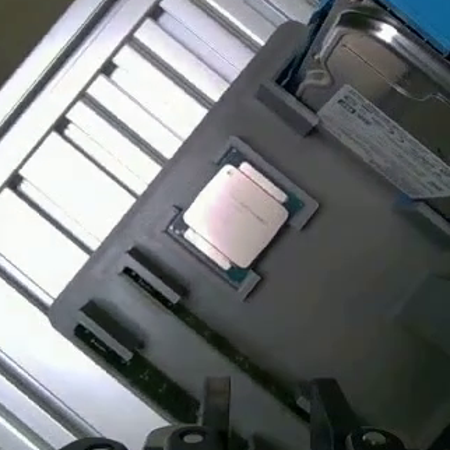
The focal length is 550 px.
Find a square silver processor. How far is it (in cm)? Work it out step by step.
Location: (234, 218)
Edge pixels: (206, 254), (265, 179)
Size in pixels = √((265 − 206)² + (254 − 179)²) = 95 px
True size ≈ 4.8 cm
Depth = focal length × true size / size in pixels = 550 × 4.8 / 95 = 27.8 cm
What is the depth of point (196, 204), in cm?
27.5
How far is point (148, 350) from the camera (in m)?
0.288
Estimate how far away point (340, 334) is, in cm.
28.7
